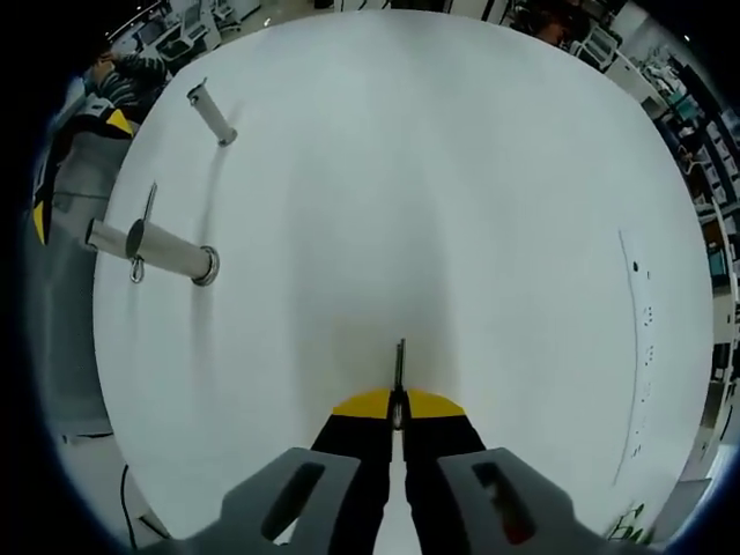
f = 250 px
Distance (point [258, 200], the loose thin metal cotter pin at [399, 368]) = 13.4cm.
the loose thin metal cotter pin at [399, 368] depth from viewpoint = 12.3cm.
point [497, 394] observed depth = 12.3cm.
